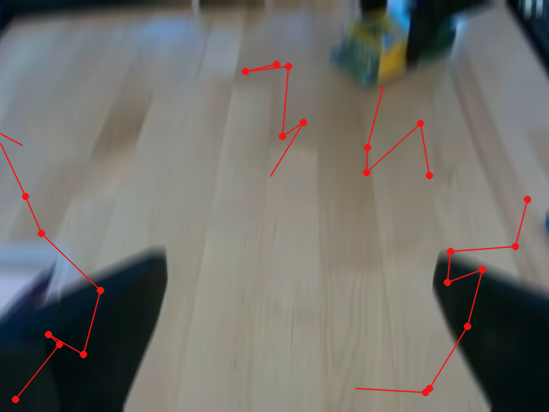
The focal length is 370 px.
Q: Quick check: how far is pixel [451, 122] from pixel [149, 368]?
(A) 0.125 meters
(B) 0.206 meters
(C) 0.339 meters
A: C
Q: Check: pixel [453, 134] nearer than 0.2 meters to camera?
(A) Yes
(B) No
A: B
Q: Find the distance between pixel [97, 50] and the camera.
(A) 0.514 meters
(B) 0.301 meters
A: A
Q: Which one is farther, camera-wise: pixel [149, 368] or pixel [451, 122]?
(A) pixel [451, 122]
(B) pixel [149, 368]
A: A
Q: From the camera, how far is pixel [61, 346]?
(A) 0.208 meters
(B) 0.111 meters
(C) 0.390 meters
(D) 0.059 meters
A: D
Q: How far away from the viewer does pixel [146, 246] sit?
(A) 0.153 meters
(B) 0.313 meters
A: B
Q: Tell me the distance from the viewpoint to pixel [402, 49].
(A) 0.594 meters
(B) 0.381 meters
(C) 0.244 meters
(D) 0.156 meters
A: B
